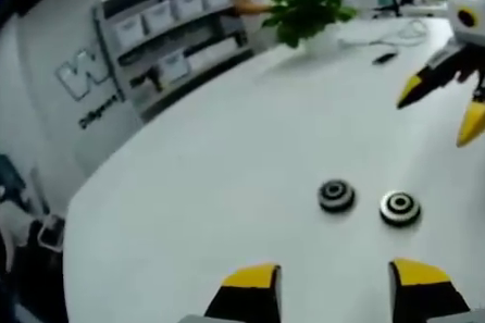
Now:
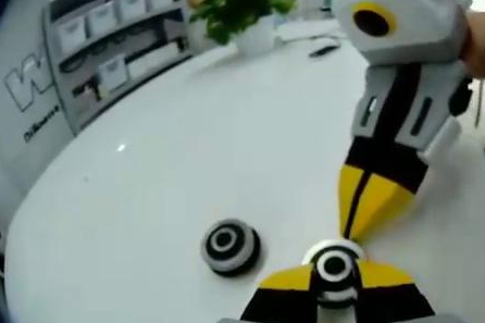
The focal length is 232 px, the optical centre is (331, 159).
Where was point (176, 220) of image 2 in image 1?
[289, 183]
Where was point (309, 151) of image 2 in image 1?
[381, 141]
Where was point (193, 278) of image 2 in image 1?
[307, 216]
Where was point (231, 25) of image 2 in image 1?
[300, 31]
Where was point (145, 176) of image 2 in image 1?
[251, 155]
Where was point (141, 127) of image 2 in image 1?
[231, 117]
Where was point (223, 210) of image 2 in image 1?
[326, 176]
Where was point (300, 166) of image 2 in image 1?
[376, 151]
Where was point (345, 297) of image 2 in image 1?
[405, 218]
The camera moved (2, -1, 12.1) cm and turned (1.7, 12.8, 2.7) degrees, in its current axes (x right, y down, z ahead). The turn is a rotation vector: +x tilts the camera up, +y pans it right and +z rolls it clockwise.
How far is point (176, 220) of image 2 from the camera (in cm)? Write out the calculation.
Same point in image 1: (289, 183)
Lens distortion: too large to triangulate
Estimated depth ~ 17.8 cm
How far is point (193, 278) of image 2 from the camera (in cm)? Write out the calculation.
Same point in image 1: (307, 216)
Lens distortion: too large to triangulate
Estimated depth ~ 13.3 cm
